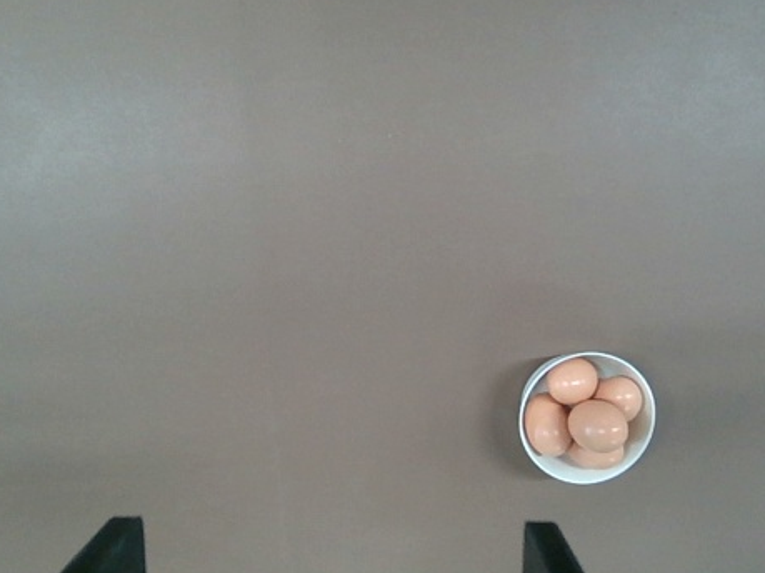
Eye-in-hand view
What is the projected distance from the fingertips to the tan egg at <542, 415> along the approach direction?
About 38.8 cm, forward only.
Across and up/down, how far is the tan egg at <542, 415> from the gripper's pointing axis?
Shift 15.3 cm to the right and 8.6 cm down.
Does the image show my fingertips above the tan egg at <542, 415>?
No.
